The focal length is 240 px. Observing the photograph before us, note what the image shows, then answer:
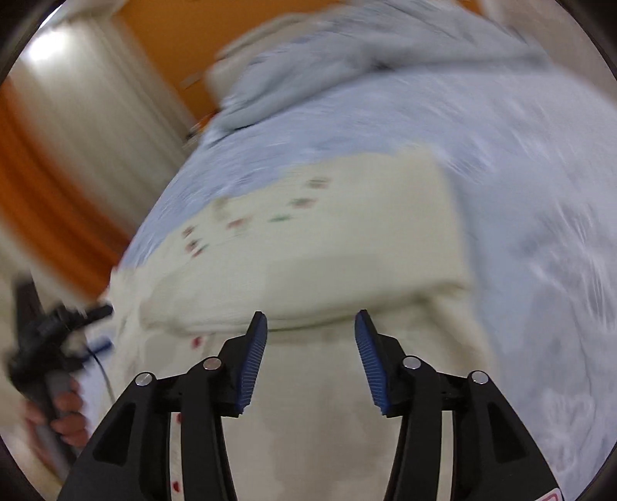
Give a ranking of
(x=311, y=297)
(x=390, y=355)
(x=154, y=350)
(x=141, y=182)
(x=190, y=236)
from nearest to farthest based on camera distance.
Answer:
(x=390, y=355), (x=311, y=297), (x=154, y=350), (x=190, y=236), (x=141, y=182)

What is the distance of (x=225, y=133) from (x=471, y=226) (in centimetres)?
91.3

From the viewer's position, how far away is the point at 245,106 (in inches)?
28.88

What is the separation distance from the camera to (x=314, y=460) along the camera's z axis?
11.8 centimetres

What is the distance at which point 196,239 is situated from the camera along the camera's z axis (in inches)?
14.11

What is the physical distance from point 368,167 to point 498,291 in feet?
0.669

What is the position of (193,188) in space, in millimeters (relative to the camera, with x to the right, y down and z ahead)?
(-324, -196, 584)

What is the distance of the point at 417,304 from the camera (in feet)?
0.510

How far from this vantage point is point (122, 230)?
40.97 inches

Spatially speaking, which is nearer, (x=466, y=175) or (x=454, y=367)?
(x=454, y=367)

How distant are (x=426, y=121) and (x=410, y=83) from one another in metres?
0.288

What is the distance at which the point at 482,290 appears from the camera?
0.145 m

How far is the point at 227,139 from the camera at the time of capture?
77.7 centimetres

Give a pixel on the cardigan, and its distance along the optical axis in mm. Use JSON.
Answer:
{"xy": [328, 239], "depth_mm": 229}

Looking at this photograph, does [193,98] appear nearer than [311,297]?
No

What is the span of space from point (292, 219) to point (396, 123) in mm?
258

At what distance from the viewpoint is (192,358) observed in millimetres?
211

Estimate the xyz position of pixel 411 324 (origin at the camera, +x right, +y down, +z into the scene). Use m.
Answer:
(0.069, 0.044, 0.150)
